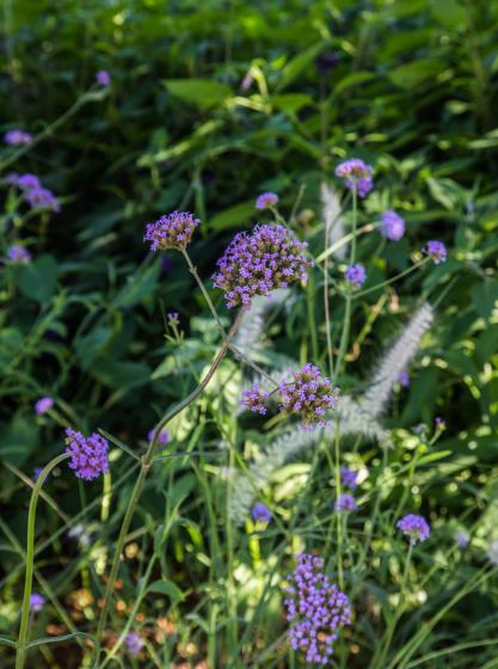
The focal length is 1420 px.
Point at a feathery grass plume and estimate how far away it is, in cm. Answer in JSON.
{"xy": [397, 361], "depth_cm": 93.9}
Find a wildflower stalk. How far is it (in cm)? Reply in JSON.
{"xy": [143, 476], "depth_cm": 71.5}
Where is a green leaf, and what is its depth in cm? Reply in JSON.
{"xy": [198, 91], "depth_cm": 126.0}
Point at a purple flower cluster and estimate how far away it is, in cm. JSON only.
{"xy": [314, 609], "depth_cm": 80.4}
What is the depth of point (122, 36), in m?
1.566
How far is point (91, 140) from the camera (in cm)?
151.2
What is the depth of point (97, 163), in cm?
152.7
